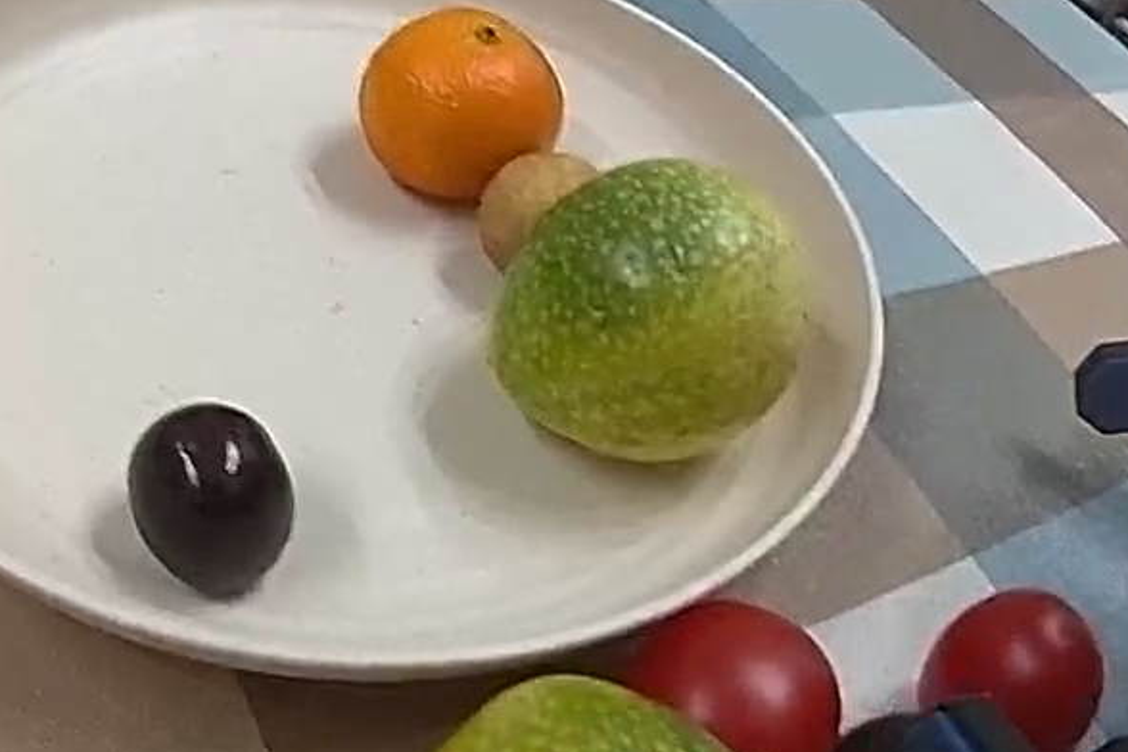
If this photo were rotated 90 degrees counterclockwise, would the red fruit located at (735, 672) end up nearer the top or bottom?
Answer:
top
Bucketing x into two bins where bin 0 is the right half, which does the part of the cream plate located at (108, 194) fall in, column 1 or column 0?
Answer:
column 1
